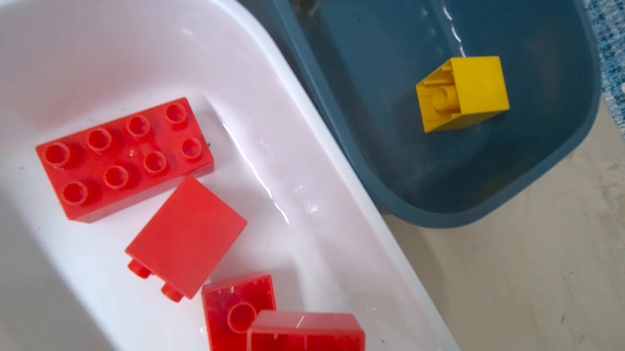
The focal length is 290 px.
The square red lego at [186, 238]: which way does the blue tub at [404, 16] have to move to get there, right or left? left
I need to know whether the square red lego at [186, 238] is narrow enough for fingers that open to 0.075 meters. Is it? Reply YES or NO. YES
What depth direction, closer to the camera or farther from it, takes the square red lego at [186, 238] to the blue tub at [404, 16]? farther
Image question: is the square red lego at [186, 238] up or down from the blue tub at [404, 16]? down
